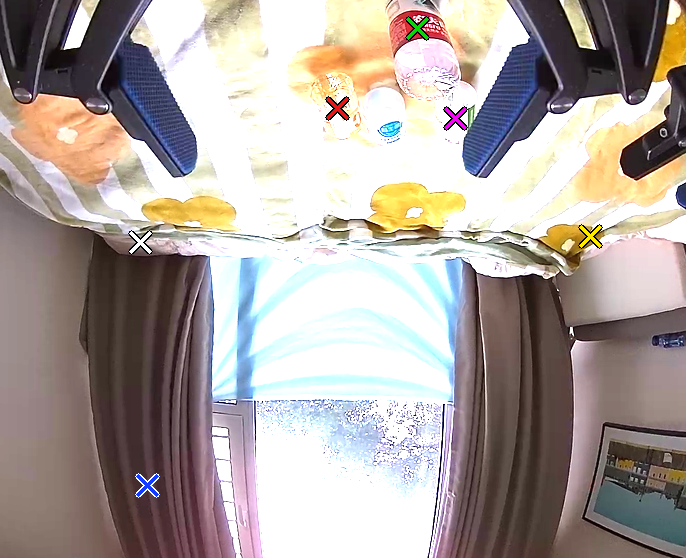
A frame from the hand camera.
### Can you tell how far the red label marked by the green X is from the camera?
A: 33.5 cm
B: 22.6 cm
B

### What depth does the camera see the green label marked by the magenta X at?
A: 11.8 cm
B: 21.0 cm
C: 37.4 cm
C

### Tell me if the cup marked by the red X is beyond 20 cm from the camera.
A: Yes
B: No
A

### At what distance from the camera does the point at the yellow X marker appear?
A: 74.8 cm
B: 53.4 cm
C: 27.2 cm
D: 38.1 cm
A

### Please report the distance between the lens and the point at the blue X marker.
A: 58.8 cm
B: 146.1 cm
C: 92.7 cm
C

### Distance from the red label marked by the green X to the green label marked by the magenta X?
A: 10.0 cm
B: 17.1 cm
B

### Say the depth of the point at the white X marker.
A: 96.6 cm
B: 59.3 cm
A

